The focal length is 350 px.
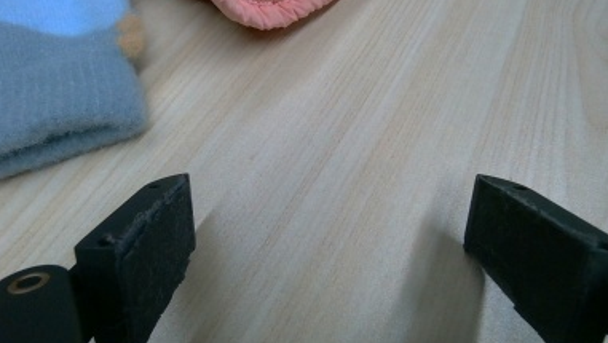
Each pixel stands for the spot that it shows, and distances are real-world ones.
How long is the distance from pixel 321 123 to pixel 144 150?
0.202 ft

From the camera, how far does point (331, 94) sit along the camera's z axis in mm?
129

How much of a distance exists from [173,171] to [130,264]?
56 mm

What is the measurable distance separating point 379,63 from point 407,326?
96mm

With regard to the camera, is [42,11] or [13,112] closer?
[13,112]

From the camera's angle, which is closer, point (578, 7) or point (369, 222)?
point (369, 222)

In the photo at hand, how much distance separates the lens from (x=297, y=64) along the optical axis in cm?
13.6

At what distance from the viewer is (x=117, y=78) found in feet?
0.374

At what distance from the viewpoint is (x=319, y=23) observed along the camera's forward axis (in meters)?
0.148

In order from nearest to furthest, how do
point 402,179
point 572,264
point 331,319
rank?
1. point 572,264
2. point 331,319
3. point 402,179

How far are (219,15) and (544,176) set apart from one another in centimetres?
14.0

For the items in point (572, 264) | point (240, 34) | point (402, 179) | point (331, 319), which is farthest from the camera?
point (240, 34)

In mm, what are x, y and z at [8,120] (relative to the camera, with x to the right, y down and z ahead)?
(-88, -15, 100)

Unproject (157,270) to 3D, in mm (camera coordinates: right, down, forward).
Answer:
(-30, 20, 70)

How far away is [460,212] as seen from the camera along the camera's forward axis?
0.355 feet

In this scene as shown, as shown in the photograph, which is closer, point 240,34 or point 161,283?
point 161,283

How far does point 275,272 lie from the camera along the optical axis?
0.098m

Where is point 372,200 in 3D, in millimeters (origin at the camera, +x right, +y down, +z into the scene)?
(22, 9, 109)

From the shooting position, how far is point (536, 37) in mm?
147

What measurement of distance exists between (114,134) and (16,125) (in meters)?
0.026

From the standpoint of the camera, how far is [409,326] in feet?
0.303

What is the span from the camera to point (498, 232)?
7.9 cm

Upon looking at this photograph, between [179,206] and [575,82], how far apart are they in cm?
15.2
